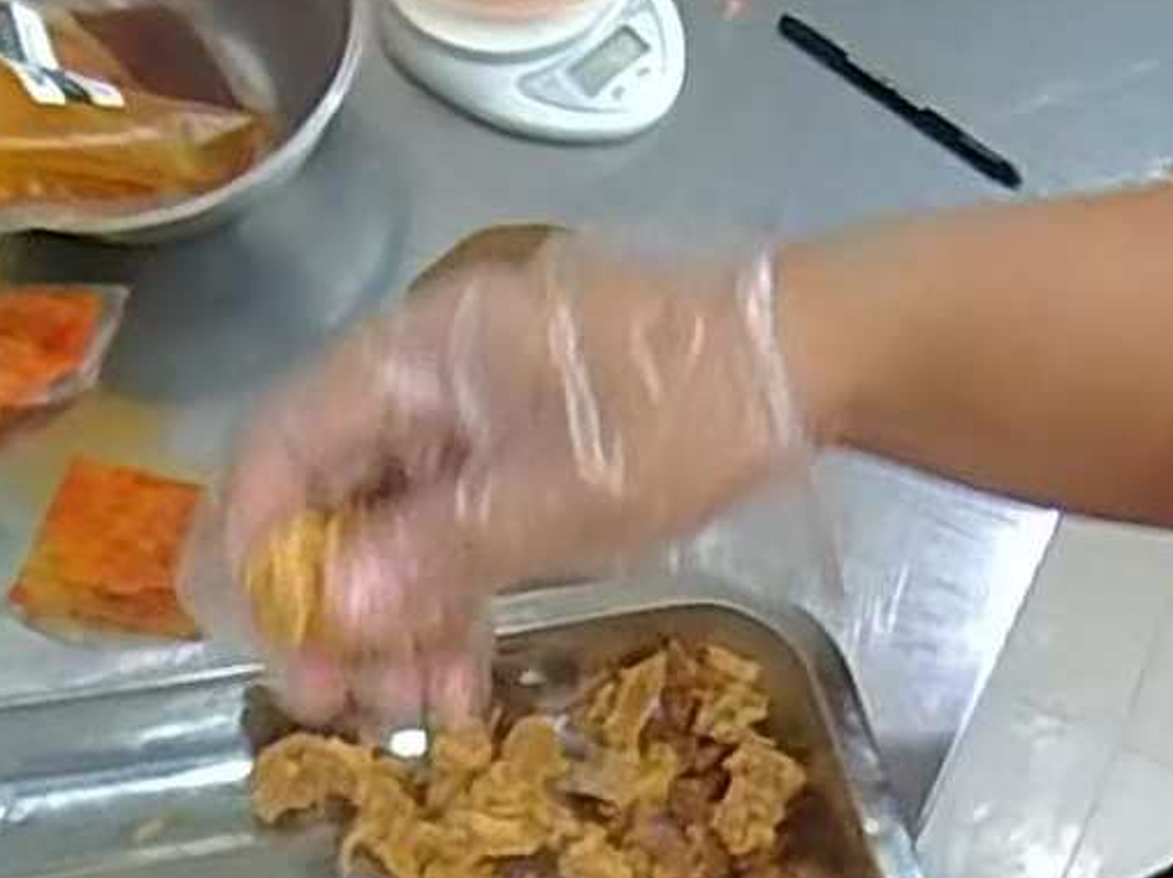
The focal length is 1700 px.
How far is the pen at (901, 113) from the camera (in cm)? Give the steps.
Edge pixels: (777, 20), (1021, 187)
Real size across the view ~ 13.5 cm
Apparent size = sqrt((1021 - 777)**2 + (187 - 20)**2) = 296 px
Depth = focal length * real size / apparent size = 1700 * 13.5 / 296 = 77.5 cm
